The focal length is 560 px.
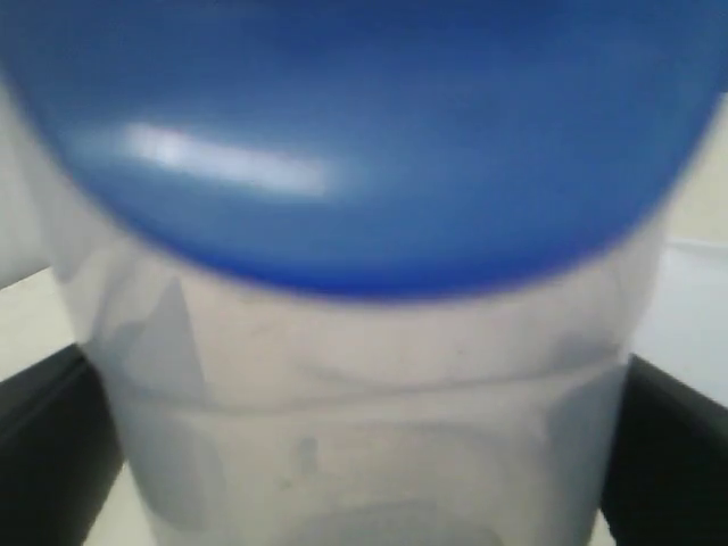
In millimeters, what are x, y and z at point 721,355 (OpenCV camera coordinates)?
(157, 47, 247)

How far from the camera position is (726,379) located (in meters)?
0.234

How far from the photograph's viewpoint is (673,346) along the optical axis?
0.256 metres

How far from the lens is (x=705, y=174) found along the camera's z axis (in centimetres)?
44.2

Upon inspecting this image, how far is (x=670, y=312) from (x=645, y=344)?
0.033 metres

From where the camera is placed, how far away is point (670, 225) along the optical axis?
36.9cm

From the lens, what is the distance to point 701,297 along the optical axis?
0.290 meters

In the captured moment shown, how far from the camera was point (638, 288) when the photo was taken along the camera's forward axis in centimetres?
30.0

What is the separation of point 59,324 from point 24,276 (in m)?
0.096

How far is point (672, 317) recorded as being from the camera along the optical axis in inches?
10.90

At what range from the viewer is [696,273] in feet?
1.026

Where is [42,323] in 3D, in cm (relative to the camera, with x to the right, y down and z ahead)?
(-18.2, 4.3, 32.2)

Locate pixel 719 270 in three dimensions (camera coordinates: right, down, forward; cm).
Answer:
(19.8, 1.2, 31.3)

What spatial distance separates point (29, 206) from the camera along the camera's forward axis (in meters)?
0.386

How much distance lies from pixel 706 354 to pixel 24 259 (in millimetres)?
410

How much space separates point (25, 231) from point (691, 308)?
41.0cm
